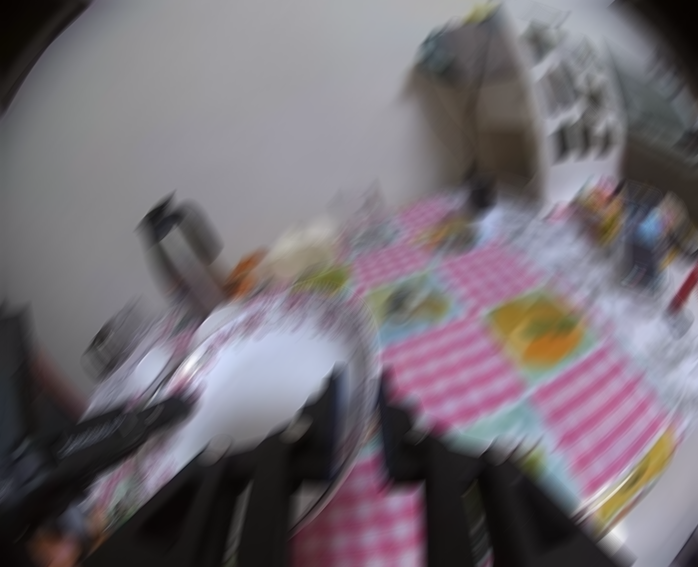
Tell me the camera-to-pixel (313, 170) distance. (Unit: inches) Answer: 22.8 in.
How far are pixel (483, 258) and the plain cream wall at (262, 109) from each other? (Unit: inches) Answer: 22.8 in.
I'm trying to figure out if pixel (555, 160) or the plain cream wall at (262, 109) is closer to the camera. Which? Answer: Pixel (555, 160).
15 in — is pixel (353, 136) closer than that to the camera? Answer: No.
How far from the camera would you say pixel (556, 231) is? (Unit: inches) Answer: 13.9 in.
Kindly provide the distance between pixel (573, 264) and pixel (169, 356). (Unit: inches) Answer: 24.8 in.
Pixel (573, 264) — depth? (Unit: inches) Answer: 11.3 in.
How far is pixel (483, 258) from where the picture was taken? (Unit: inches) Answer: 14.4 in.
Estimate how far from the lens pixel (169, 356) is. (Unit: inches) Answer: 13.8 in.
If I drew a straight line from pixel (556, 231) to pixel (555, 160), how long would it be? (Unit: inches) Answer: 6.1 in.
